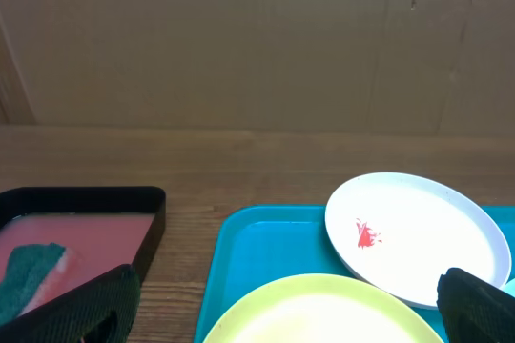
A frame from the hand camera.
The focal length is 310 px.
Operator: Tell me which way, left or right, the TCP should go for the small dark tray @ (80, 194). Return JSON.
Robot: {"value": "left"}
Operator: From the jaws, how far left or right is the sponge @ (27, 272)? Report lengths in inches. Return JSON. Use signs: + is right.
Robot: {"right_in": -8.9}
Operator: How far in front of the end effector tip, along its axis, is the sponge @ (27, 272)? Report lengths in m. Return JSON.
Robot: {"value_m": 0.128}
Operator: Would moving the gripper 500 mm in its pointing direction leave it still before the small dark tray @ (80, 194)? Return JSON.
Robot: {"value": false}
